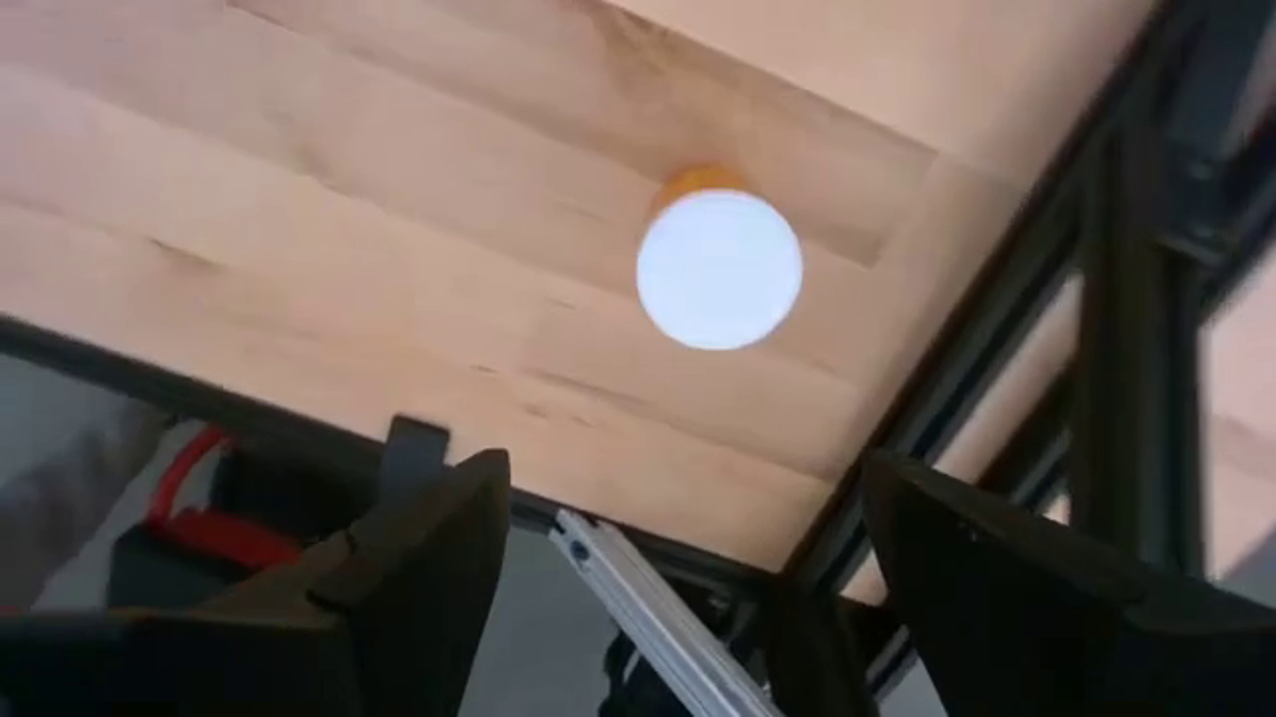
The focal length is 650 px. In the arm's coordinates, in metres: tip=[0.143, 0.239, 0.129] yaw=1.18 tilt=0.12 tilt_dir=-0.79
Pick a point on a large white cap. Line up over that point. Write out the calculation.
Large white cap: pixel (720, 255)
Going straight down, the gripper lands at: (687, 305)
Gap right in the picture ≈ 0.008 m
Gap up in the picture ≈ 0.014 m
Picture right, in the arm's axes = (cos(yaw), sin(yaw)) = (cos(1.18), sin(1.18)) = (0.381, 0.925)
Picture up, in the arm's axes = (-sin(yaw), cos(yaw)) = (-0.925, 0.381)
Move = gap right × picture right + gap up × picture up = 0.008 × (0.381, 0.925) + 0.014 × (-0.925, 0.381) = (-0.010, 0.013) m
Goal = tip + move = (0.143, 0.239) + (-0.010, 0.013) = (0.133, 0.252) m
Distance to move = √((-0.010)² + 0.013²) = 0.016 m
Lined up to begin with (within 0.02 m)? 0.016 < 0.02, so yes
